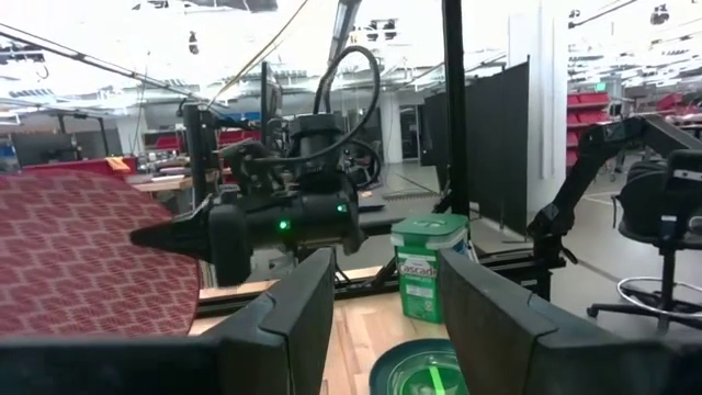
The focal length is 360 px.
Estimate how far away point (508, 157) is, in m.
3.61
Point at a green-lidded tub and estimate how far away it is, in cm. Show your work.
Position in the image: (430, 266)
Edges: (429, 213), (429, 323)
Size in pixels = 323 - 213 = 110 px
Actual size ≈ 23.2 cm
Distance = focal length * actual size / size in pixels = 360 * 23.2 / 110 = 75.9 cm
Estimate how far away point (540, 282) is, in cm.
91.8
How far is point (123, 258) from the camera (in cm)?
31.7
